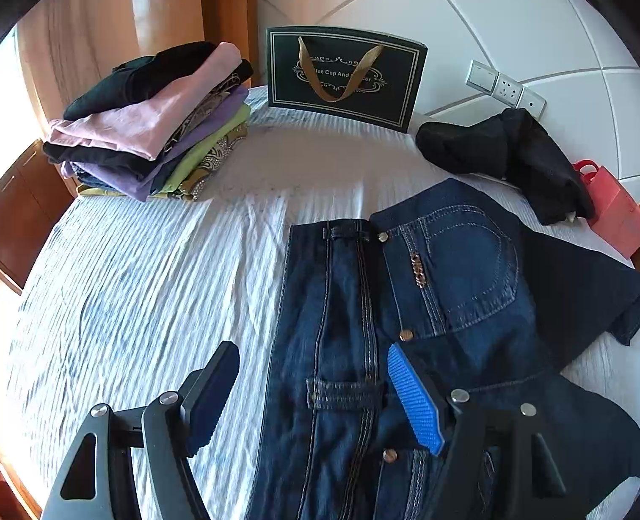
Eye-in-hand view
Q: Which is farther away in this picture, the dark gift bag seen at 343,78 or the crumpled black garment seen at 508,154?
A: the dark gift bag
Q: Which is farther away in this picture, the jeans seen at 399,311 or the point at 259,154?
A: the point at 259,154
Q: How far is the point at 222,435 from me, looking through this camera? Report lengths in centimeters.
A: ~16.3 cm
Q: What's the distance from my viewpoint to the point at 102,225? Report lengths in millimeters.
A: ~276 mm
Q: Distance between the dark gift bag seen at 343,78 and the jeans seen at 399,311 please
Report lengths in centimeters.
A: ~36.1 cm
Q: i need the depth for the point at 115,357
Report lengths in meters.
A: ~0.186 m
